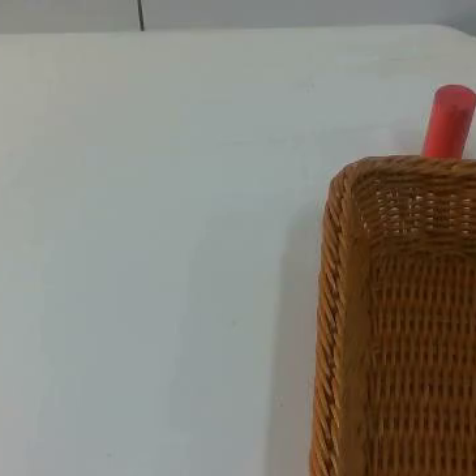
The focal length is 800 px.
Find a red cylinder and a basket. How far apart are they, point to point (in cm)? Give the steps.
Red cylinder: at (455, 101), depth ≈ 58.2 cm
Basket: at (458, 457), depth ≈ 45.1 cm
Difference in the image plane ≈ 24.0 cm
Depth difference = 58.2 - 45.1 = 13.1 cm
Distance = √(difference in the image plane² + depth difference²) = √(24.0² + 13.1²) = 27.3 cm
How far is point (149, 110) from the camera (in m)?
0.697
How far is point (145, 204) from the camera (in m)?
0.614
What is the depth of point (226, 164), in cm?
64.1
